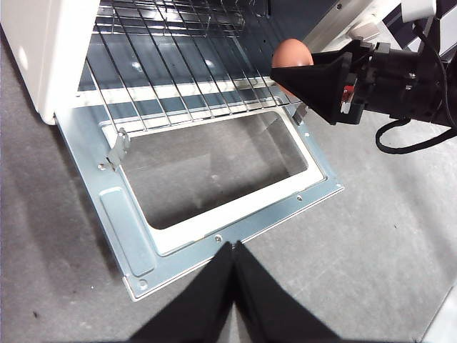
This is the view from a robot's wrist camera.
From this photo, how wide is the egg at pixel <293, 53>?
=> The egg at pixel <293, 53> has a width of 37 millimeters.
